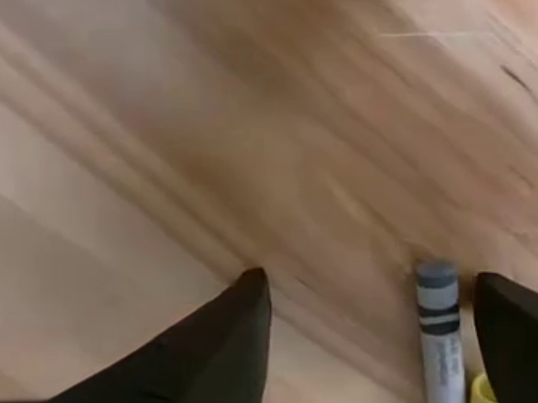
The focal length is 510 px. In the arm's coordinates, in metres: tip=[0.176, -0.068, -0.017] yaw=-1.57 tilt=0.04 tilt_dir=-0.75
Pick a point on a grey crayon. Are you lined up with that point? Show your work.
Grey crayon: pixel (441, 372)
Where the gripper would land: (380, 292)
Offset right in the picture ~ 0.014 m
Offset up in the picture ~ -0.017 m
Picture right, in the arm's axes = (cos(yaw), sin(yaw)) = (cos(-1.57), sin(-1.57)) = (0.001, -1.000)
Picture up, in the arm's axes = (-sin(yaw), cos(yaw)) = (1.000, 0.001)
Move = offset right * picture right + offset up * picture up = 0.014 * (0.001, -1.000) + (-0.017) * (1.000, 0.001) = (-0.017, -0.014) m
Target = tip + move = (0.176, -0.068) + (-0.017, -0.014) = (0.159, -0.082) m
Length of the move = sqrt((-0.017)**2 + (-0.014)**2) = 0.022 m
Lined up (within 0.02 m)? 0.022 >= 0.02, so no
